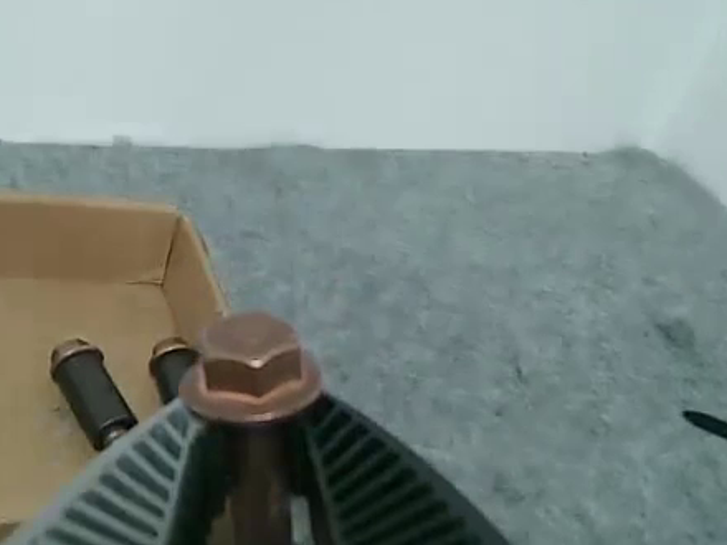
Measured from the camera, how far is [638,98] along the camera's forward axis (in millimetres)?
639

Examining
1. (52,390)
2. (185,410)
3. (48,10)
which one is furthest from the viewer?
(48,10)

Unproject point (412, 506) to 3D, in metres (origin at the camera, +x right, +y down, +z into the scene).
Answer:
(0.006, 0.030, 0.093)

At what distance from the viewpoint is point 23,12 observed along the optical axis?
1.204 feet

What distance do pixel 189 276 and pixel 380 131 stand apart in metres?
0.239

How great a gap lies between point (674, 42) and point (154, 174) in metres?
0.430

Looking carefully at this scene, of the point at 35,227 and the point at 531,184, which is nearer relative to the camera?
the point at 35,227

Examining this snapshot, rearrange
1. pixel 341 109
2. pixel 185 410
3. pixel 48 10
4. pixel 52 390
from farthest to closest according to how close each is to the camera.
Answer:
pixel 341 109
pixel 48 10
pixel 52 390
pixel 185 410

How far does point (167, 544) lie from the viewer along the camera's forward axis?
87 millimetres

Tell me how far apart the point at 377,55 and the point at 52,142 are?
0.679 ft

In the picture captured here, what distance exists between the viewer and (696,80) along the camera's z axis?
674mm

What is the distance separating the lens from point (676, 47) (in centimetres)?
62.1

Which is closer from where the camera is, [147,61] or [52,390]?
[52,390]

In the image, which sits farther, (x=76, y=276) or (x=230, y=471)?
(x=76, y=276)

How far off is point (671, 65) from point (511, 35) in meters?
0.182

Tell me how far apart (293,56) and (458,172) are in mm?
149

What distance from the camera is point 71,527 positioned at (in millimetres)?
87

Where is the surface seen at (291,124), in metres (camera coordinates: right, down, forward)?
(-0.047, -0.096, 0.487)

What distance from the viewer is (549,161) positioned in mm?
595

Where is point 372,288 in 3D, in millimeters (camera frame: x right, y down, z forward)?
(5, 9, 400)

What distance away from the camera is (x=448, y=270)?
0.436 metres

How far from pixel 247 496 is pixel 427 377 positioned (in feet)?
0.810

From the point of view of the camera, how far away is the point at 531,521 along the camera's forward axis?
0.305 meters
